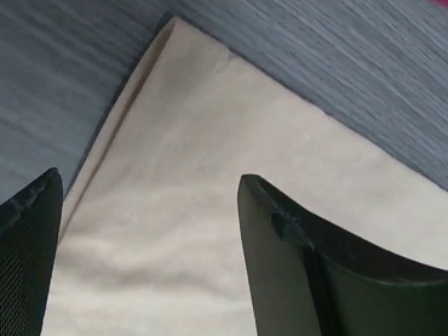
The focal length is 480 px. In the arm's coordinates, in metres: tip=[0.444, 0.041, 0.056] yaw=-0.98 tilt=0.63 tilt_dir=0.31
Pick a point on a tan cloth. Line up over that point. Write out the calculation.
Tan cloth: pixel (177, 234)
Going straight down, the gripper lands at: (134, 145)
Offset right in the image ≈ 0.018 m
Offset up in the image ≈ -0.042 m
Image right, in the arm's axes = (cos(yaw), sin(yaw)) = (cos(-0.98), sin(-0.98)) = (0.557, -0.830)
Image up, in the arm's axes = (-sin(yaw), cos(yaw)) = (0.830, 0.557)
Move = offset right × image right + offset up × image up = 0.018 × (0.557, -0.830) + (-0.042) × (0.830, 0.557) = (-0.025, -0.038) m
Target = tip + move = (0.444, 0.041) + (-0.025, -0.038) = (0.419, 0.003) m
Distance to move = √((-0.025)² + (-0.038)²) = 0.045 m
Lined up before the move (within 0.02 m)? 0.045 ≥ 0.02, so no
